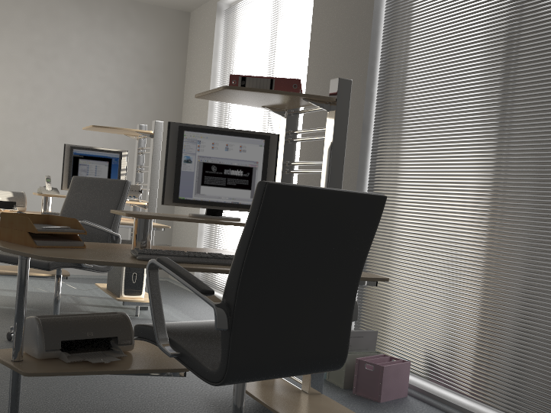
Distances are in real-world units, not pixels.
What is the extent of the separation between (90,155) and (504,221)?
3.48 metres

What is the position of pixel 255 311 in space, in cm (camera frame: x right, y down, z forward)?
(-6, 30, 191)

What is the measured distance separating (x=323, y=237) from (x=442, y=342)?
6.34ft

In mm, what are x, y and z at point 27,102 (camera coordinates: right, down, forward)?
(-2512, -1048, 6833)

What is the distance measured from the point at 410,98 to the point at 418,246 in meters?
0.88

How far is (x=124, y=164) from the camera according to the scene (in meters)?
5.67

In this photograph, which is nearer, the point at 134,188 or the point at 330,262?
the point at 330,262

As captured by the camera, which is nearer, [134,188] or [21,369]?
[21,369]

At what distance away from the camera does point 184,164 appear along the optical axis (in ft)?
10.0

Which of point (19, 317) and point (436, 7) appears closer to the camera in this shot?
point (19, 317)

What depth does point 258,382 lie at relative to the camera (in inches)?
125

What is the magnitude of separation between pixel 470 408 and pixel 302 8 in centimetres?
337

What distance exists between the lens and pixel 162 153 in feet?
24.6

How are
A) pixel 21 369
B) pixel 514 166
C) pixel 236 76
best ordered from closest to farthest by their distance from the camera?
pixel 21 369
pixel 236 76
pixel 514 166

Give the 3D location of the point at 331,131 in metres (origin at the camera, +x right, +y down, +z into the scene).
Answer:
(0.25, -0.33, 3.05)

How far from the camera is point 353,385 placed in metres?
3.62

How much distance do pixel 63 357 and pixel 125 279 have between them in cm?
258

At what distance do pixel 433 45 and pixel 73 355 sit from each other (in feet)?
8.51

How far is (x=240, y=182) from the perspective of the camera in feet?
10.2

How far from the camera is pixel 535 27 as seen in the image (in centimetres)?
327

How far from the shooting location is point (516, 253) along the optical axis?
3.25 metres

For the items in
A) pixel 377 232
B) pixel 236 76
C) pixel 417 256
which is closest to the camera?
pixel 236 76

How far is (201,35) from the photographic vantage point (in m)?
7.21
